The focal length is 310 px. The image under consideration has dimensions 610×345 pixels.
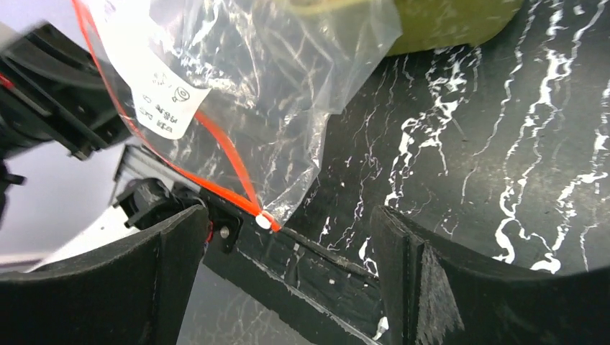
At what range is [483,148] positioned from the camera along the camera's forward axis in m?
0.374

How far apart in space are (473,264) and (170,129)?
0.211 m

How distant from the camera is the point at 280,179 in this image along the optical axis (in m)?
0.277

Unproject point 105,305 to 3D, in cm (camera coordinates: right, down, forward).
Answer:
(-4.5, 2.9, 7.0)

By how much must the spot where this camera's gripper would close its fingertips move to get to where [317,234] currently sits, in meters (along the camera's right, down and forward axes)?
(0.027, 0.071, 0.319)

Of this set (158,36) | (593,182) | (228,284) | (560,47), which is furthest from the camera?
(228,284)

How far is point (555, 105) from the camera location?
1.125 feet

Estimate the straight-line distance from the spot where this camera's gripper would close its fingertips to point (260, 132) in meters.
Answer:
0.131

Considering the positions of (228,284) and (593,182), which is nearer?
(593,182)

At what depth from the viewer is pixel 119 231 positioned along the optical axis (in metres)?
0.451

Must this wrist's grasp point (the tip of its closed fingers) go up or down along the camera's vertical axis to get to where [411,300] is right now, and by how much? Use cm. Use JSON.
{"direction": "down", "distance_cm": 2.1}

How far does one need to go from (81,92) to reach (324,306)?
1.271 ft

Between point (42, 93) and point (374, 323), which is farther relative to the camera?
point (374, 323)

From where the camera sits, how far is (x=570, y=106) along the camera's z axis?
13.23 inches

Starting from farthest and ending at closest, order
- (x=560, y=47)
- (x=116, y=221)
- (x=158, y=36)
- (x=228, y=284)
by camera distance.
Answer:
(x=228, y=284)
(x=116, y=221)
(x=560, y=47)
(x=158, y=36)

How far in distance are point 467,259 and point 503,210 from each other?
33.2cm

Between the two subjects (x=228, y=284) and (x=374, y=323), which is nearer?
(x=374, y=323)

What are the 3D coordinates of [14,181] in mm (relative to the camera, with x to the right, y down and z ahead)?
(-286, 6, 304)

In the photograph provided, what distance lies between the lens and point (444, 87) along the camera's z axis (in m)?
0.405

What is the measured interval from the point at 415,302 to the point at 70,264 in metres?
0.095

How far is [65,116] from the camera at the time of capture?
0.264 m

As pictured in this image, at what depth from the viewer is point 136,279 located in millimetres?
83

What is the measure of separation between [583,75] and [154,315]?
448 mm

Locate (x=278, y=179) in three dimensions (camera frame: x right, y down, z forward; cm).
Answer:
(-2.4, 0.3, 27.8)

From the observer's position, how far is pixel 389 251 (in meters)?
0.118

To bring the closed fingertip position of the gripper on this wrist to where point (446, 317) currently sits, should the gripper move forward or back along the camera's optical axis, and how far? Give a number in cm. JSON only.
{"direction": "back", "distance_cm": 7.5}

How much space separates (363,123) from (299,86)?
215 mm
